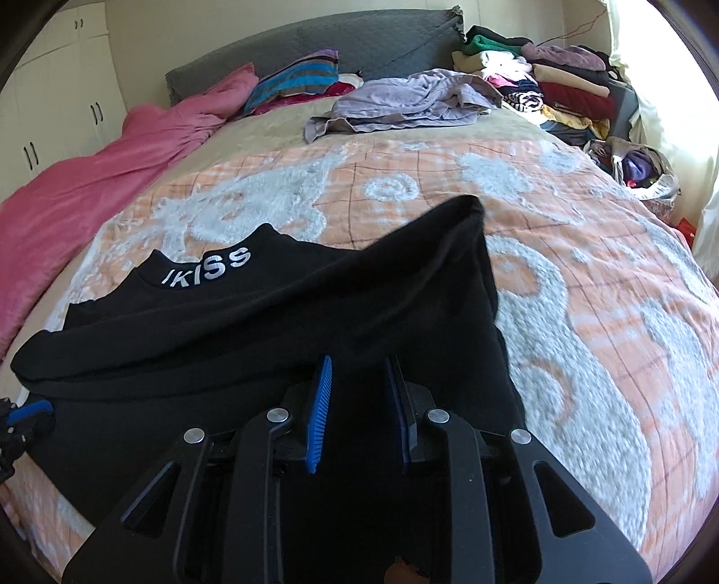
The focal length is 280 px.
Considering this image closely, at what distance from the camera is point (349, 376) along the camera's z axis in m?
0.12

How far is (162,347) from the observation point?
130 mm

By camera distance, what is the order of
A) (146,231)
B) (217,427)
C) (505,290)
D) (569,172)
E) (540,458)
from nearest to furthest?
1. (540,458)
2. (217,427)
3. (505,290)
4. (569,172)
5. (146,231)

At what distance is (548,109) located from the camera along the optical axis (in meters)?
0.88

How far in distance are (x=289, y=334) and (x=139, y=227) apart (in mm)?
438

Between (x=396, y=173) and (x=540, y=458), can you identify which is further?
(x=396, y=173)

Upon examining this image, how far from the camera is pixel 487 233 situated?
0.683 ft

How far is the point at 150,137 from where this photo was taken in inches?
26.56

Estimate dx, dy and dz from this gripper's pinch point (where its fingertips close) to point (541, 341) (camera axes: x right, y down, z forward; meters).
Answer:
(0.107, -0.009, 0.004)

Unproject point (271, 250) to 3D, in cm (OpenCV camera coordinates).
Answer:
(-6.7, -3.4, 20.5)

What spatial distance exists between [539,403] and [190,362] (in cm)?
18.7

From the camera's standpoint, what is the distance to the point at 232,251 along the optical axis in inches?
8.37

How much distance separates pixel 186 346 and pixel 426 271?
0.13m

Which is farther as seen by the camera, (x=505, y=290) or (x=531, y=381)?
(x=505, y=290)

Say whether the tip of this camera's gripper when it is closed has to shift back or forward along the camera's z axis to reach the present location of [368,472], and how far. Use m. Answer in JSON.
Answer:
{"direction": "back", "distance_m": 0.036}

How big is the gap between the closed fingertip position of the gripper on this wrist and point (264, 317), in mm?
55

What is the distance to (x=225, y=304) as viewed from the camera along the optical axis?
0.17 metres

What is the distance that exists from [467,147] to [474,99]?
10.95 inches

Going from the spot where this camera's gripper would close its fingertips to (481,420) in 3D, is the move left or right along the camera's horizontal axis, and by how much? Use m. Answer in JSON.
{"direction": "right", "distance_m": 0.049}

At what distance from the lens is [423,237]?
0.12 m

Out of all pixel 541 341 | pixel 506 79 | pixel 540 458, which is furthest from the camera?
pixel 506 79

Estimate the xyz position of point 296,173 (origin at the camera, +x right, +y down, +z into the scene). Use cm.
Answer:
(-8.5, -16.8, 35.0)

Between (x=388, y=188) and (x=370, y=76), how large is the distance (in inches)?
64.07

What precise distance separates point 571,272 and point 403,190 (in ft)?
0.62

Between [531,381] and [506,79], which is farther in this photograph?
[506,79]

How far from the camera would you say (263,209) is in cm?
29.2

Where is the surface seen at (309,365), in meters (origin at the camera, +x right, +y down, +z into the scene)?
(-0.022, 0.032, 0.119)
